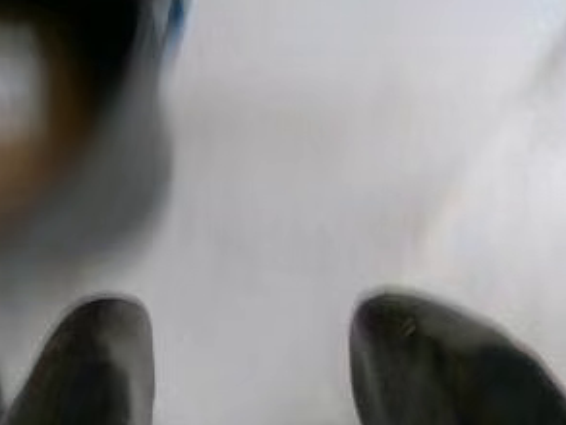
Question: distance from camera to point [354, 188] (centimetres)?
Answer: About 68.8 centimetres from the camera.

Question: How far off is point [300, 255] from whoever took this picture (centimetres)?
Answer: Its depth is about 67.7 centimetres.

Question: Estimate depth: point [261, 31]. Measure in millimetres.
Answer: The depth is 715 millimetres.

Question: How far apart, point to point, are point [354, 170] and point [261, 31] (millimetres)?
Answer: Roughly 151 millimetres.

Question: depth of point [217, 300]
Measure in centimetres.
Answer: That's 66.9 centimetres.

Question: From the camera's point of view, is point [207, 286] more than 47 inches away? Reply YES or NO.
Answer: NO.

